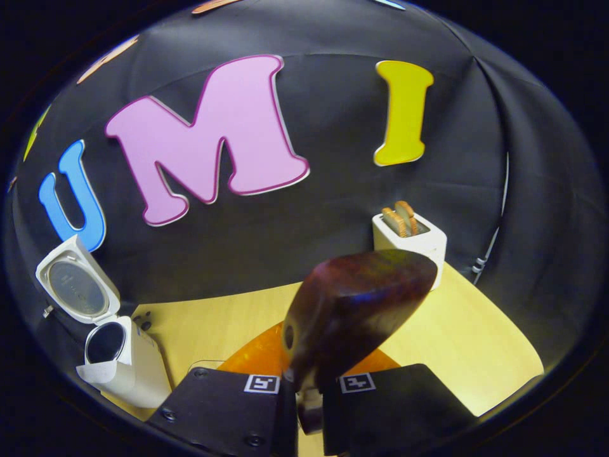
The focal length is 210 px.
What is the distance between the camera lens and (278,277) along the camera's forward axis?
570mm

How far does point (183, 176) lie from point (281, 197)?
0.203 m

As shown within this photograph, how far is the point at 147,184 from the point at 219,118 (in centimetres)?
19.7

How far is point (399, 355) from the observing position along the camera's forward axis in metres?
0.285

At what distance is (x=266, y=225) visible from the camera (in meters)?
0.454

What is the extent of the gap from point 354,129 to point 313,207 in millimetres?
212

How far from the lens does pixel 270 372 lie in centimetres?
6.5

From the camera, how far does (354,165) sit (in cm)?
41.1

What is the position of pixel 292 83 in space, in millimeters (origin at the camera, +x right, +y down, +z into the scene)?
(-18, -282, 268)

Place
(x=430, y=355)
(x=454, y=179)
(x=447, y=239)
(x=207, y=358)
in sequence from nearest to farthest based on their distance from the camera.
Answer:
(x=430, y=355)
(x=207, y=358)
(x=454, y=179)
(x=447, y=239)

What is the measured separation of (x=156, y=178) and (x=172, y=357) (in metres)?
0.507

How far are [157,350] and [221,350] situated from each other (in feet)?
0.601

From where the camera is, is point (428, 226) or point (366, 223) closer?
point (428, 226)

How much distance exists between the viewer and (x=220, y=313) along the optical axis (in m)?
0.515

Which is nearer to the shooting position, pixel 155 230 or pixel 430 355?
pixel 430 355

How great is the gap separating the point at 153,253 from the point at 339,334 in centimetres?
52.9

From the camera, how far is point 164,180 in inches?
12.24

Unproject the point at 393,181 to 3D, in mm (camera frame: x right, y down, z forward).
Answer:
(223, -135, 469)

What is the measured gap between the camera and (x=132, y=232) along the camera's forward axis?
351mm

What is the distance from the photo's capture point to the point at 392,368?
5.9 cm

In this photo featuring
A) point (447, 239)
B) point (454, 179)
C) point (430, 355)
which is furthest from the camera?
point (447, 239)

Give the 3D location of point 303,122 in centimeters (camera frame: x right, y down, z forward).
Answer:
(-0.1, -21.3, 32.1)

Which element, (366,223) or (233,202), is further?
(366,223)
